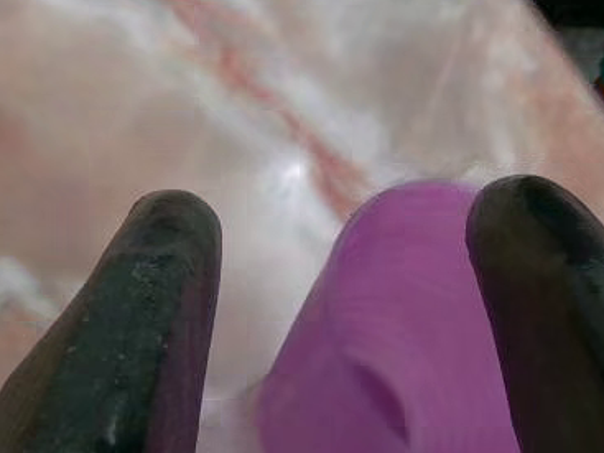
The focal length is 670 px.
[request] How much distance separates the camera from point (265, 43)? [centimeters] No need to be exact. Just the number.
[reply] 29
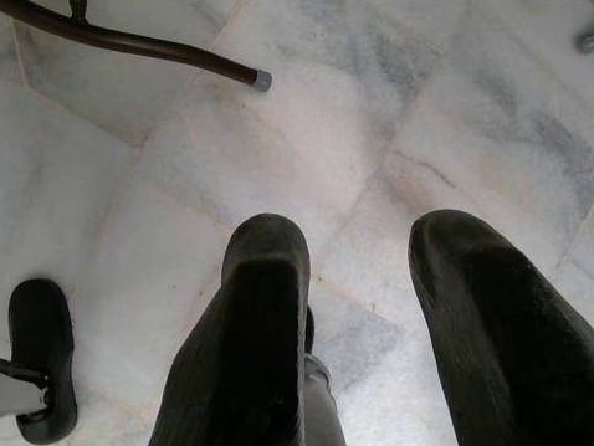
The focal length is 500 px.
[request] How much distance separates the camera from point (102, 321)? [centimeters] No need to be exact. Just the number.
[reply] 62
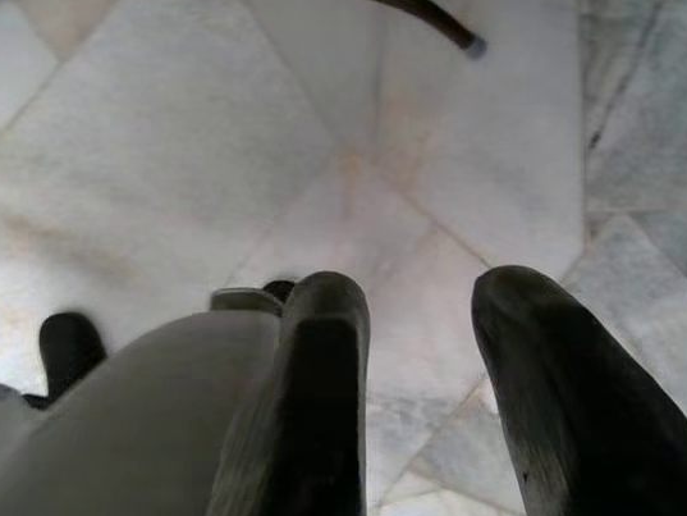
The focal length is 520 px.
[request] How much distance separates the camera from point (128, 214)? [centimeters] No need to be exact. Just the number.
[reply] 62
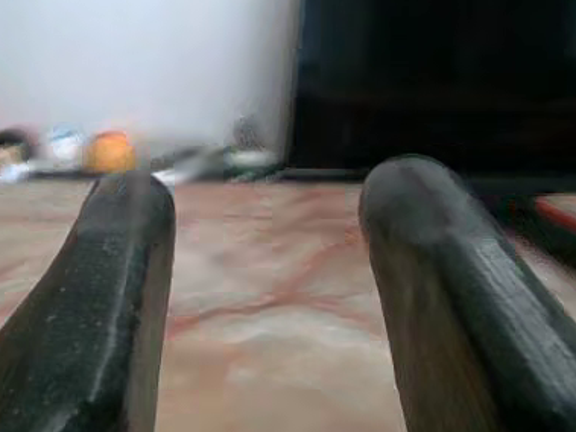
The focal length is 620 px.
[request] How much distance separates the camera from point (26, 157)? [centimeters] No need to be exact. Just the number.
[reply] 119
